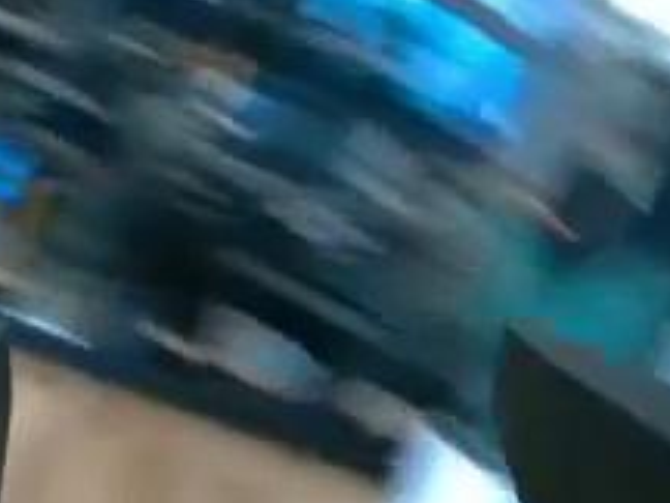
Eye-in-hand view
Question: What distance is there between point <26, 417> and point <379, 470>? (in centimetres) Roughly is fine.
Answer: 29 cm

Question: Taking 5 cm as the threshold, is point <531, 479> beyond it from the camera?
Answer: Yes

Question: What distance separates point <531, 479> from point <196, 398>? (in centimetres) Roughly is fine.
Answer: 65 cm

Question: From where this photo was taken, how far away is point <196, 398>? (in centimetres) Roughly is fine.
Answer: 74 cm

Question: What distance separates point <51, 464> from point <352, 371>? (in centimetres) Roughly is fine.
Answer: 34 cm

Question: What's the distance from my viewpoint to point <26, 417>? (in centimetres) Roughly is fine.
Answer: 60 cm

